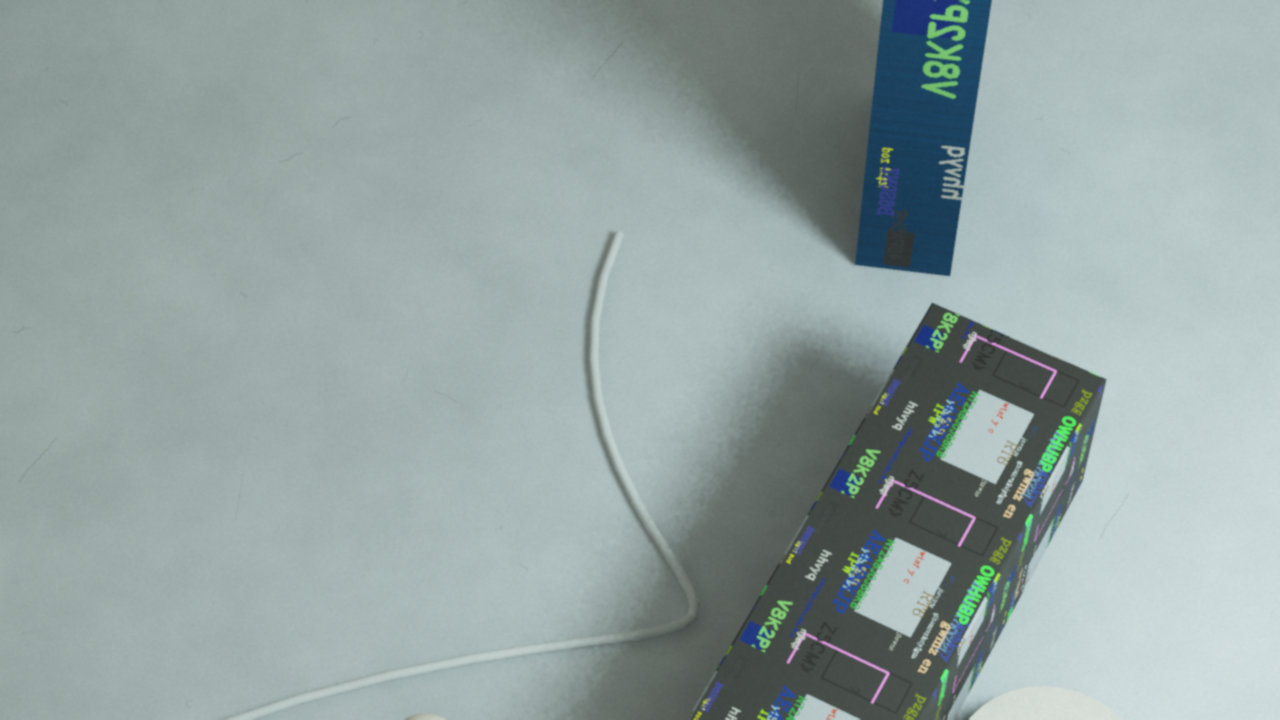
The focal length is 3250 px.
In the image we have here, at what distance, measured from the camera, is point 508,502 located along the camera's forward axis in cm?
113.9

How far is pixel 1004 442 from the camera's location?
107.2cm

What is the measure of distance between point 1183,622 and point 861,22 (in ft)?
0.918

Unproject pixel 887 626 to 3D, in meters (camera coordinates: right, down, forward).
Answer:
(0.079, 0.085, 1.035)

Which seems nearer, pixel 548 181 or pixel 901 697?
pixel 901 697

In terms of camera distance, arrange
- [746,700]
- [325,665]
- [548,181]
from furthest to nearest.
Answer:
[548,181] > [325,665] > [746,700]

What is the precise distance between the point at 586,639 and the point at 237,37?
29.5cm

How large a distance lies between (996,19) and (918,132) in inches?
5.98

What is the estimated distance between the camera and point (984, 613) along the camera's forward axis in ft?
3.443

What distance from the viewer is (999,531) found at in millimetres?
1054

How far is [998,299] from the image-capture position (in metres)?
1.186

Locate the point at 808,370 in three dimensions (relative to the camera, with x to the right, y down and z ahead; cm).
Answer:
(6.1, 0.4, 116.9)

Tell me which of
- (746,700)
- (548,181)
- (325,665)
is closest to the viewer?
(746,700)

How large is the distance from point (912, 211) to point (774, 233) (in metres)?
0.064

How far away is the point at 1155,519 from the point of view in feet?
3.728

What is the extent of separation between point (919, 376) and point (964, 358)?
0.056ft

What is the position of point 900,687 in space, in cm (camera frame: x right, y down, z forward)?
(8.2, 10.3, 102.3)

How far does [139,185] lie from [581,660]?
259mm

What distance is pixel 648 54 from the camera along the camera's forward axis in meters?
1.246

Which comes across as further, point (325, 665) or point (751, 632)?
point (325, 665)

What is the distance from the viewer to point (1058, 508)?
1.112 m

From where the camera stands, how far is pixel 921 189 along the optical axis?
1.147 meters
